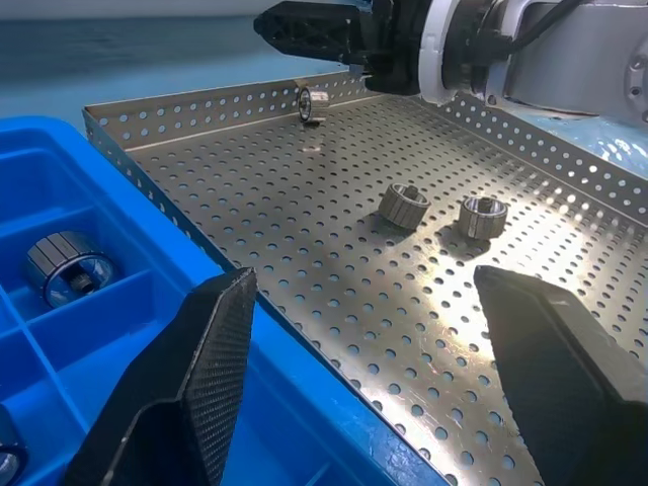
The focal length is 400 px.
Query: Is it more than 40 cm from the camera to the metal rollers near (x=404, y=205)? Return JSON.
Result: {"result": false}
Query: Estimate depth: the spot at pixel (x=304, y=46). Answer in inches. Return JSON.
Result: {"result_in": 8.9}
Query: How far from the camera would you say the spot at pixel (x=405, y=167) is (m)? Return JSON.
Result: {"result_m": 0.391}
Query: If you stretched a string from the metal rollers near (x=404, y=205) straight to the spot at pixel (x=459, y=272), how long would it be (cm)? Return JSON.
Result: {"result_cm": 6.3}
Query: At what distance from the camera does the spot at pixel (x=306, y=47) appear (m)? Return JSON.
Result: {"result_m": 0.226}
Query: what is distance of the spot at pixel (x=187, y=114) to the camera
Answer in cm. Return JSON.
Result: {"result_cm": 34.0}
